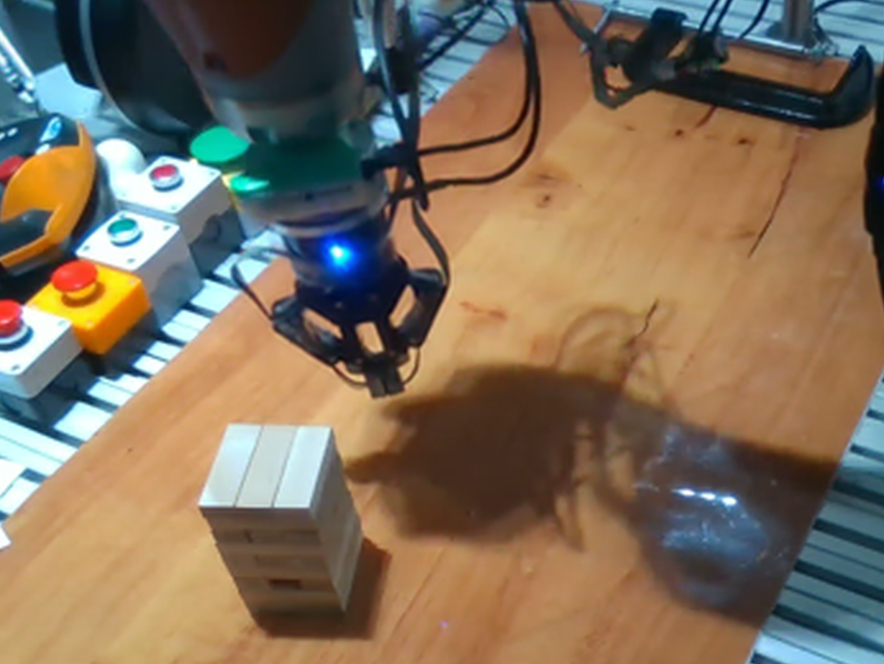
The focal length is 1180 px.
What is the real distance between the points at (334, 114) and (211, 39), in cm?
8.7
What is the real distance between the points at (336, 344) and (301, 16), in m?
0.289
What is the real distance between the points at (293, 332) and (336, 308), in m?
0.042
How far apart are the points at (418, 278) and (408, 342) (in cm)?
5.3
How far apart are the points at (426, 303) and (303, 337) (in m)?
0.096
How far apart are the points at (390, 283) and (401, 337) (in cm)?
5.5
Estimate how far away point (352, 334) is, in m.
0.889
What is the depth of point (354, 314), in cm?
88.3
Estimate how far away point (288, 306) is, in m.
0.879
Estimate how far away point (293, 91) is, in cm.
71.2
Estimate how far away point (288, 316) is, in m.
0.881
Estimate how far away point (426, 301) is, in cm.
88.7
